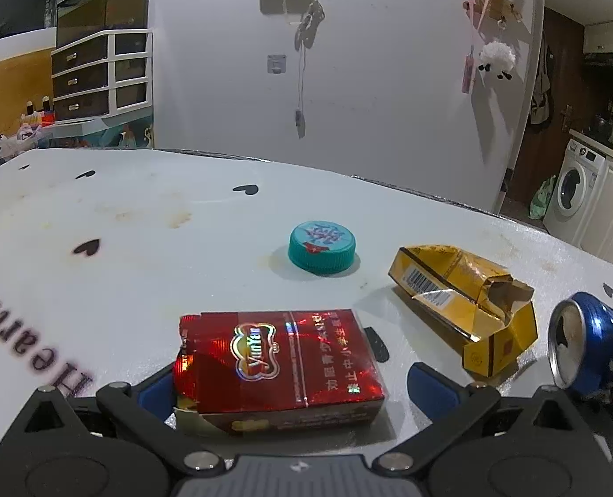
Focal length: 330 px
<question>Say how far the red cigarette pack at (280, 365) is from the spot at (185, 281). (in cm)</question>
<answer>11.4 centimeters</answer>
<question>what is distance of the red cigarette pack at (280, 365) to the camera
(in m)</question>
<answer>0.126 meters</answer>
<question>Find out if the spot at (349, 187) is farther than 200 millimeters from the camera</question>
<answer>yes</answer>
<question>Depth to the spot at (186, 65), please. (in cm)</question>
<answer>90.4 centimeters</answer>
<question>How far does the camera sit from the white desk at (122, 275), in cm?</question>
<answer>21.1 centimeters</answer>
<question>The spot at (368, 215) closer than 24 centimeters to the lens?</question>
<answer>no</answer>
